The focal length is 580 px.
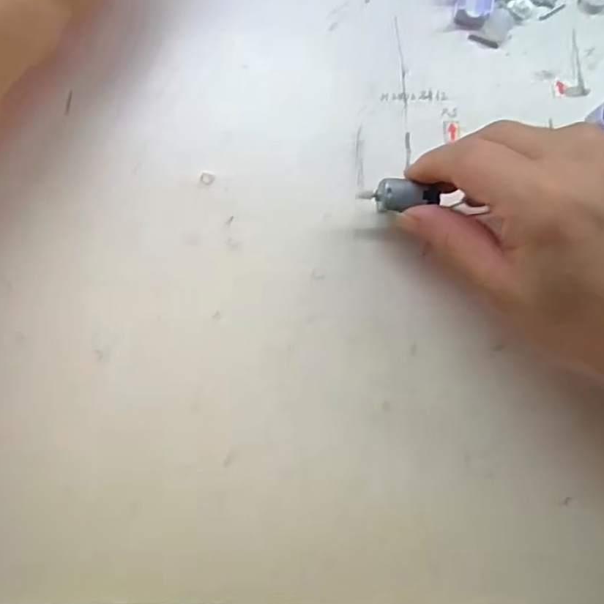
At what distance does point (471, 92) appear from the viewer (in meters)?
0.310

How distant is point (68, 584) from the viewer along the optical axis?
0.255 m

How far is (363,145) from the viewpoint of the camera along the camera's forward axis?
300mm

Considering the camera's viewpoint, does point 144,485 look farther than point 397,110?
No

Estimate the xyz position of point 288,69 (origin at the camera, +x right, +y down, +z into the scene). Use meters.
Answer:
(-0.007, -0.125, 0.305)

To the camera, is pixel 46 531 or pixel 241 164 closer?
pixel 46 531

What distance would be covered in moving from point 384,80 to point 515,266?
13.5cm

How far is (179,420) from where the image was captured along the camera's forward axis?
27.1 cm

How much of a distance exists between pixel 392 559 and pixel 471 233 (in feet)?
0.474

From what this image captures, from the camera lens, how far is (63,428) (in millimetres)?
268

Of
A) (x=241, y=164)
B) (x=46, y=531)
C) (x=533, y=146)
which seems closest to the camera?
(x=533, y=146)

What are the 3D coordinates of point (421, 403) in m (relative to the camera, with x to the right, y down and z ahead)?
(0.054, 0.046, 0.276)

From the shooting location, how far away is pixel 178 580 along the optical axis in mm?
257

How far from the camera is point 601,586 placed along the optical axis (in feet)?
0.867

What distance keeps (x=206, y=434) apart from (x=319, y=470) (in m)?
0.053

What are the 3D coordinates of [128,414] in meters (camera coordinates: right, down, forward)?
(-0.081, 0.052, 0.271)

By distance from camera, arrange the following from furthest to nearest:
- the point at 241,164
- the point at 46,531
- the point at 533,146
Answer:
the point at 241,164 → the point at 46,531 → the point at 533,146

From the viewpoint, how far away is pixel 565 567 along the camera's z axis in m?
0.266

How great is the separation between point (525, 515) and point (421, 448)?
0.166 ft

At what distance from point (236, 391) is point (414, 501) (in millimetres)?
92

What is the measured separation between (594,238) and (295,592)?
7.31 inches

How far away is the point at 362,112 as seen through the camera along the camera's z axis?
303 millimetres
